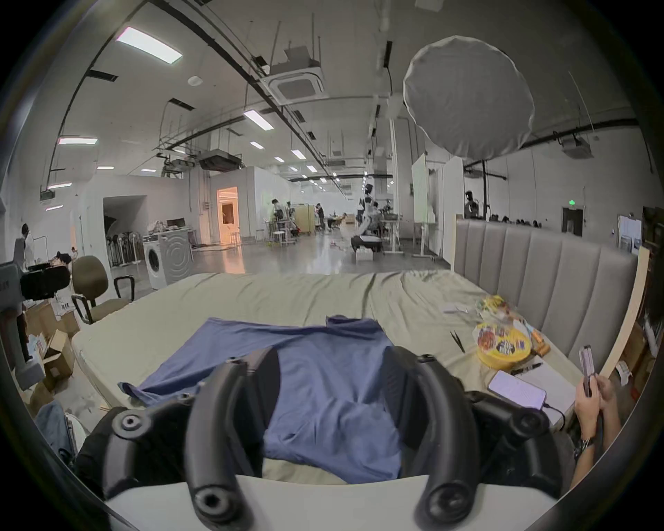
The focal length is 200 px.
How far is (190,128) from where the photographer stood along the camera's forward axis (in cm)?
510.1

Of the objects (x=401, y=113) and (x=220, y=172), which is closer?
(x=401, y=113)

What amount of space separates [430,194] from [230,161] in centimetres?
684.5

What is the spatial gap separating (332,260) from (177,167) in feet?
23.383

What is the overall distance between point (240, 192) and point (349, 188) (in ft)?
14.473

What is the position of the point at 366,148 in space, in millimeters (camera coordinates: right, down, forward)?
(1448, -5034, 7379)

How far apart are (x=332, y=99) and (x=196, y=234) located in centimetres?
724.0

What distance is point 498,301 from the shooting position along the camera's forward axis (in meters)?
0.538

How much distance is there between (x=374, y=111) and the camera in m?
5.139

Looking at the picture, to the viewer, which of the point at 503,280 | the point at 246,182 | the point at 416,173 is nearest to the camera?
the point at 503,280

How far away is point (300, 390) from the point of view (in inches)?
15.05

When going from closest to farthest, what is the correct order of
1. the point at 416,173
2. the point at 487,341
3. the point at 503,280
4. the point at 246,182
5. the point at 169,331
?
the point at 487,341, the point at 169,331, the point at 503,280, the point at 416,173, the point at 246,182

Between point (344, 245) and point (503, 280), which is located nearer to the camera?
point (503, 280)

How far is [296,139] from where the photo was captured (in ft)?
21.967

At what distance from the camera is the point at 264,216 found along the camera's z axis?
7298 millimetres

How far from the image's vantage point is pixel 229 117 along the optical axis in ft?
16.962

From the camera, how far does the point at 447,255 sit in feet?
10.090

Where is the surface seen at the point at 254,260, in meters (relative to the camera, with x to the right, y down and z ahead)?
(-1.763, -0.116, 4.244)

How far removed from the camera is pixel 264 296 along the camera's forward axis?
91.4 cm

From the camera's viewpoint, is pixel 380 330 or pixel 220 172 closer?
pixel 380 330

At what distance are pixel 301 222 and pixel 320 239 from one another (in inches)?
60.18

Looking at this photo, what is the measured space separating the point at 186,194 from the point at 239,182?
7.975 ft

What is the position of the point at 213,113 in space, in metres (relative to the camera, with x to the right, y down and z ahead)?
(-4.261, -5.459, 4.770)
